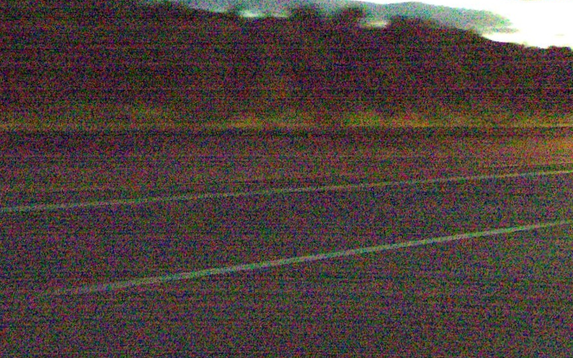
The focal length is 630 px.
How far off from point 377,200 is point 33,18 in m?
28.8

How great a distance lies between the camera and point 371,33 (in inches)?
2047

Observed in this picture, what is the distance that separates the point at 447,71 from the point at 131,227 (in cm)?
5189

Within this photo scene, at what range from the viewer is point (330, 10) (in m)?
52.3

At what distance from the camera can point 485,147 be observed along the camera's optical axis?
16.1 m

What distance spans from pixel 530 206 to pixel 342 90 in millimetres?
39242

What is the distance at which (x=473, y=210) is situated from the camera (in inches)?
368

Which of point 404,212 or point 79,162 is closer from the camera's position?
point 404,212

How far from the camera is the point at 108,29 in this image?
36.9 meters

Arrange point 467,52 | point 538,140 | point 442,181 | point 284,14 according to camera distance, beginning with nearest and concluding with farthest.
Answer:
point 442,181, point 538,140, point 284,14, point 467,52

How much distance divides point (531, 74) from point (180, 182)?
5890 centimetres

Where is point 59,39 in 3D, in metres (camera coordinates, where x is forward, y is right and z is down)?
(33.18, -12.65, -7.41)

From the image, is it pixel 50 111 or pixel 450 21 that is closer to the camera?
pixel 50 111

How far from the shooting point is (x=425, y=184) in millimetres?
12069

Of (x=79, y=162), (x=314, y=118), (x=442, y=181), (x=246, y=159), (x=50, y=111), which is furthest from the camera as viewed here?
(x=314, y=118)

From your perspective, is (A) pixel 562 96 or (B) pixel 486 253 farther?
(A) pixel 562 96

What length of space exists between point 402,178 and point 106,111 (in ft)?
82.6

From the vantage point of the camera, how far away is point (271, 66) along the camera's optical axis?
140ft

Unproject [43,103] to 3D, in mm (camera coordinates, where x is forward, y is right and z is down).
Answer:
(33063, -13384, -3908)

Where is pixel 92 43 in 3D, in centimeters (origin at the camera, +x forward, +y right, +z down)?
(3478, -1116, -750)

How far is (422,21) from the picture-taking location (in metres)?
56.7

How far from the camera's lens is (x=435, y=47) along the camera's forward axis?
5563cm

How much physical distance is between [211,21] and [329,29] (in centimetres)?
1288
